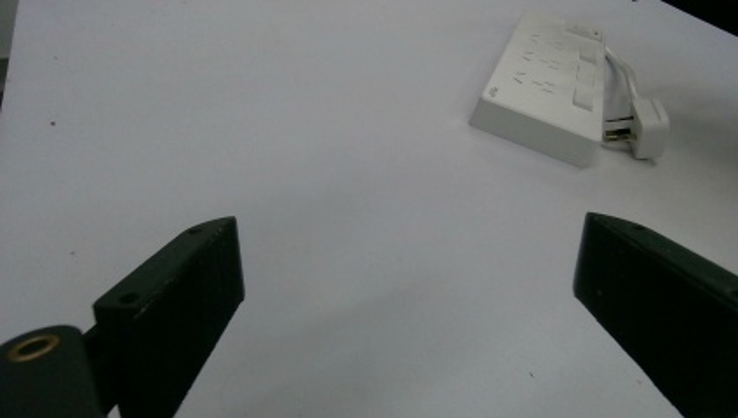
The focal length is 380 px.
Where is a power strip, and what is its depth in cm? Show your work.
Location: (545, 82)
Edges: (499, 63), (667, 129)
Apparent size = √((667 − 499)² + (129 − 63)²) = 180 px
True size ≈ 12.6 cm
Distance from the camera = focal length × true size / apparent size = 380 × 12.6 / 180 = 26.6 cm
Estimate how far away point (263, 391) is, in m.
0.142
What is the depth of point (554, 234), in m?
0.218
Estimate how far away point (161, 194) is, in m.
0.197
